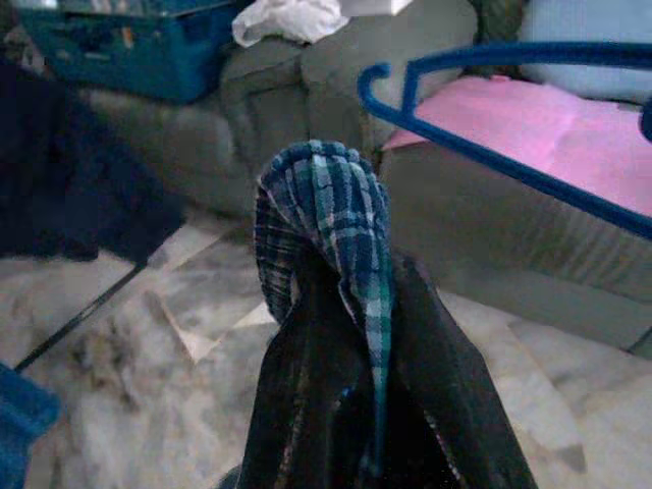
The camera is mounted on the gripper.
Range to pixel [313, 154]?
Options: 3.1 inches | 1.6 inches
3.1 inches
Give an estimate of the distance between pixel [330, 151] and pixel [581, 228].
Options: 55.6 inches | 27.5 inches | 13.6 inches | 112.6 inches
27.5 inches
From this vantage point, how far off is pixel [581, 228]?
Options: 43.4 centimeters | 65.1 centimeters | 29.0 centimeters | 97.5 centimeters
65.1 centimeters
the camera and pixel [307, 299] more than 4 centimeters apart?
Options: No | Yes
Yes
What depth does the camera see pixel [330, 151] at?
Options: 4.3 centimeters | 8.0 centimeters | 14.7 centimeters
8.0 centimeters
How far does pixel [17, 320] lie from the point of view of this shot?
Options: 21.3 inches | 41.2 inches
41.2 inches
